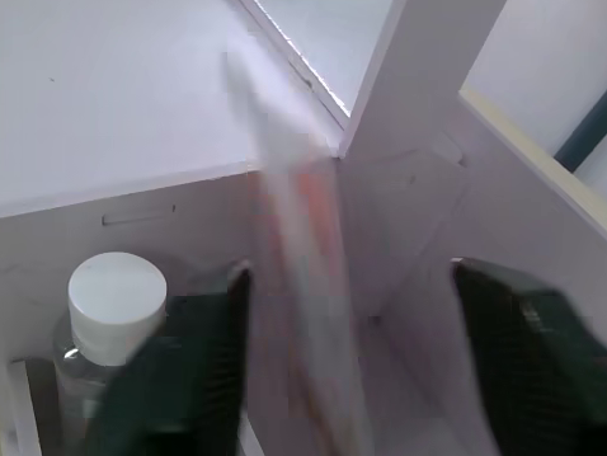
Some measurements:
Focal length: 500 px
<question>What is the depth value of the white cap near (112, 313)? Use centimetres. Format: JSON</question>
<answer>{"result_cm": 11.5}</answer>
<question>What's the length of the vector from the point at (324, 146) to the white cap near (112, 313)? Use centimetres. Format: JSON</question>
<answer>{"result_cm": 8.1}</answer>
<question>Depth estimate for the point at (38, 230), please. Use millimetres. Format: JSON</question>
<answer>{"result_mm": 119}</answer>
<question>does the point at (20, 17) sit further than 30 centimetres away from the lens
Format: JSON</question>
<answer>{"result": false}</answer>
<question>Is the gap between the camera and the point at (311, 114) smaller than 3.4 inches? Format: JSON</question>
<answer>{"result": false}</answer>
